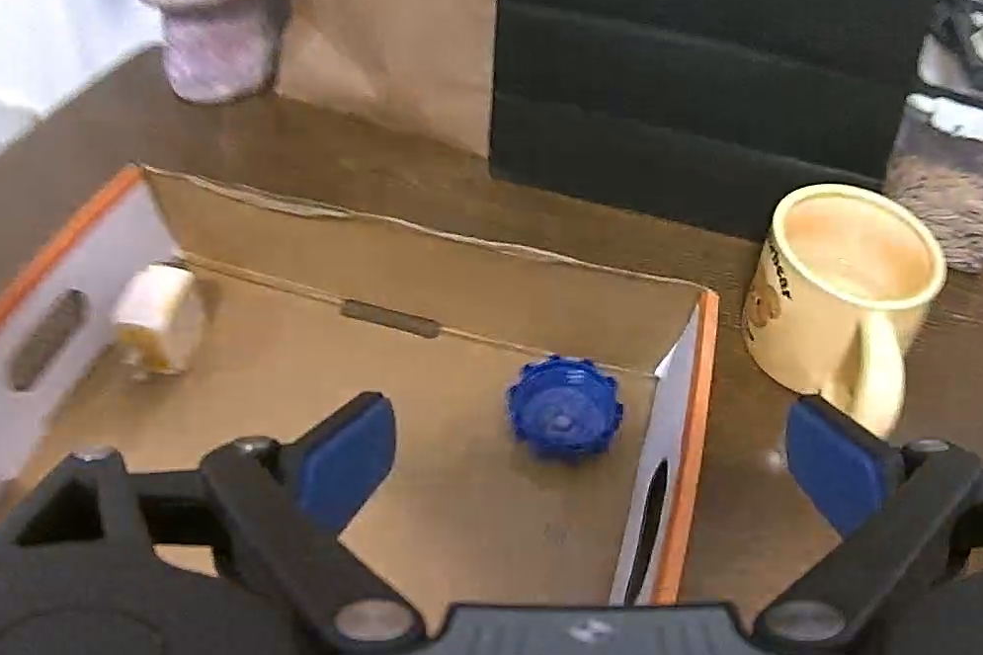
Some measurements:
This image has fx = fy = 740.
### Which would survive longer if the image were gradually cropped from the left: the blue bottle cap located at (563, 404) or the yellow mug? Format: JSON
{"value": "the yellow mug"}

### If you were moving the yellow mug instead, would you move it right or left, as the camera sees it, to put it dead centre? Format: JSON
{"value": "left"}

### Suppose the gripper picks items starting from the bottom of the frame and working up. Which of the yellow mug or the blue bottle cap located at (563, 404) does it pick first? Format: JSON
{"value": "the blue bottle cap"}

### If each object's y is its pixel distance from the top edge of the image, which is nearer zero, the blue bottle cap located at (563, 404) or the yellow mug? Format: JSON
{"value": "the yellow mug"}

